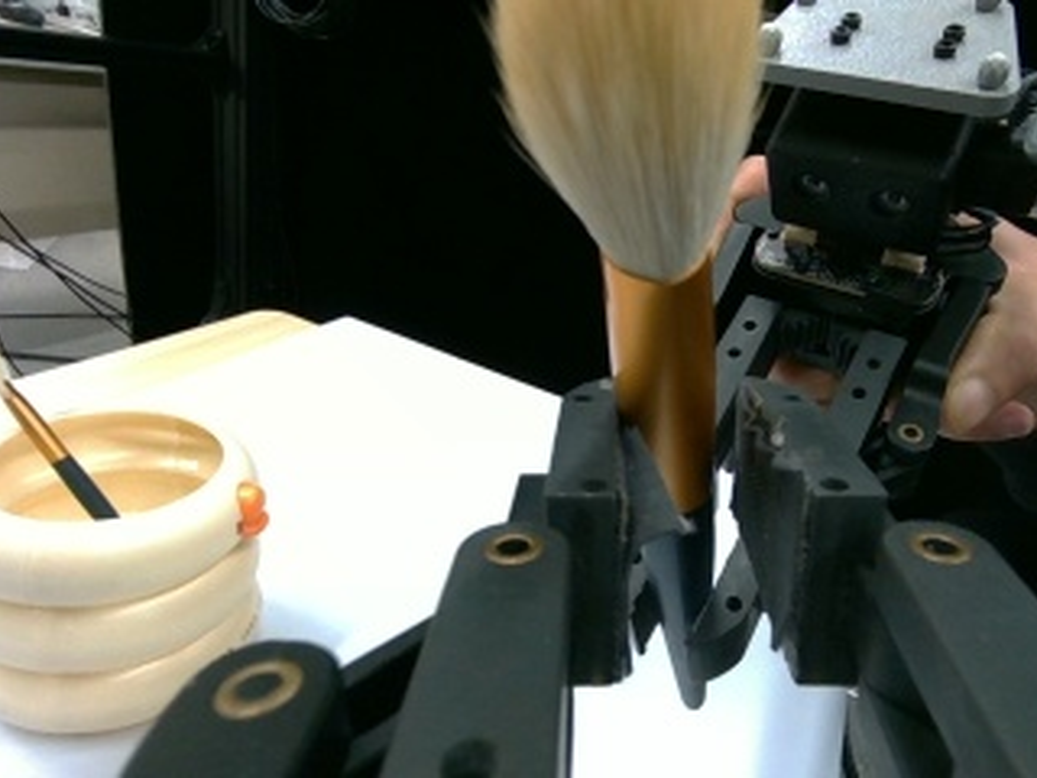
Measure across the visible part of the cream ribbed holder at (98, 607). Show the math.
Physical span: about 12.6 cm
Edge pixels: (103, 413), (103, 730)
Span in pixels = 730 - 413 = 317 px
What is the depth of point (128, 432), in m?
0.303
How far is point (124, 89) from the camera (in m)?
1.158
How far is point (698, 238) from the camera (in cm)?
8.3
